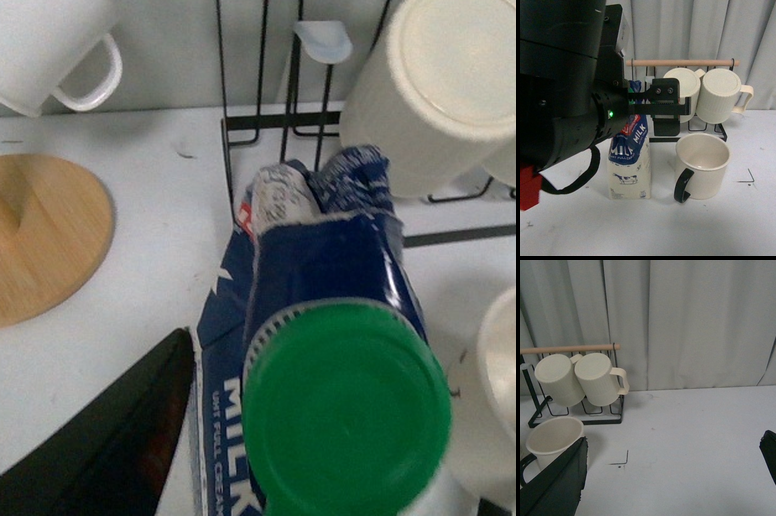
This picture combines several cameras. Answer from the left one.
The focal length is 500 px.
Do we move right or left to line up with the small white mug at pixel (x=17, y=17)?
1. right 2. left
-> 2.
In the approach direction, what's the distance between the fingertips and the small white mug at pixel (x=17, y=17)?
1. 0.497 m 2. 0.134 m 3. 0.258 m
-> 2.
